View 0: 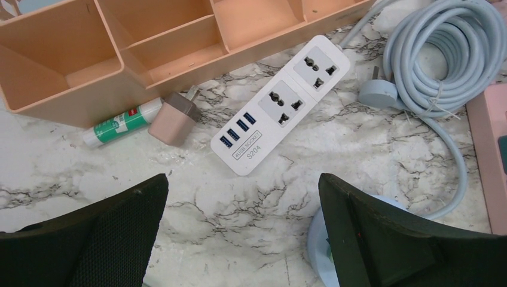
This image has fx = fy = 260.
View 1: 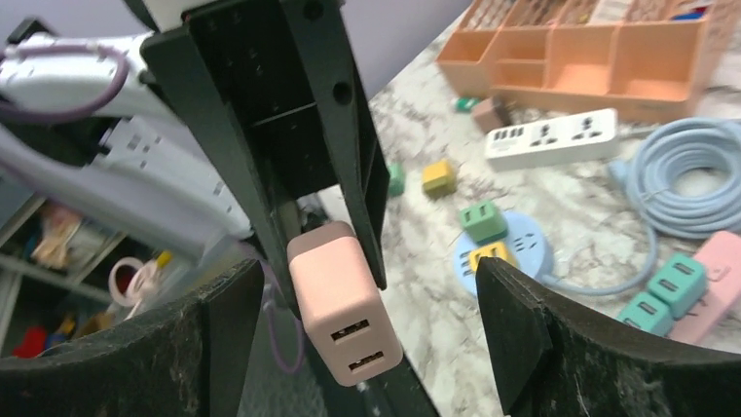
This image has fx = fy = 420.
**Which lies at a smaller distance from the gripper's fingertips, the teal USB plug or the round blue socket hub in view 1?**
the teal USB plug

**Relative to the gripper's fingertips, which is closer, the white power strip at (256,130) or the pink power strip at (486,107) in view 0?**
the white power strip

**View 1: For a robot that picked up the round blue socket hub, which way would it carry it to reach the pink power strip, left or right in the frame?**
right

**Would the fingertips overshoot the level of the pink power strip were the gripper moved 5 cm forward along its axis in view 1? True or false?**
false

